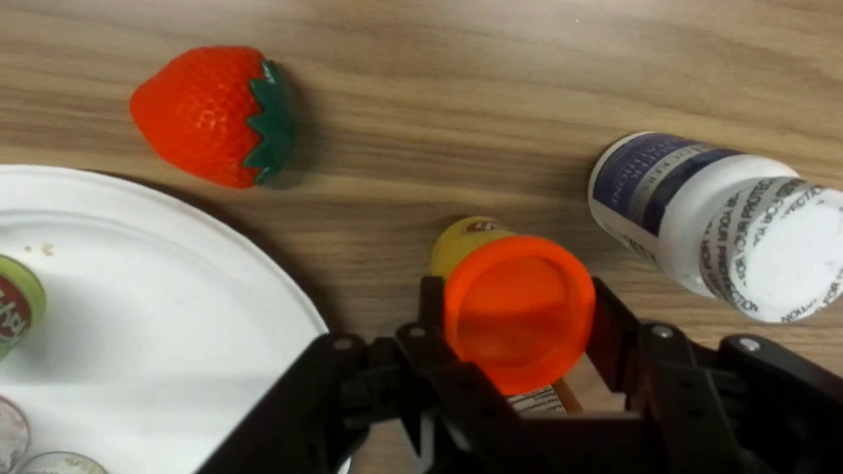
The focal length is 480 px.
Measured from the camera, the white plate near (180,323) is 21 cm away.
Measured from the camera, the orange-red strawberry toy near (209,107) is 14 cm away.
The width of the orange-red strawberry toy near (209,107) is 4 cm.
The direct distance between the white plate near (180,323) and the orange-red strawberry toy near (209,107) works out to 11 cm.
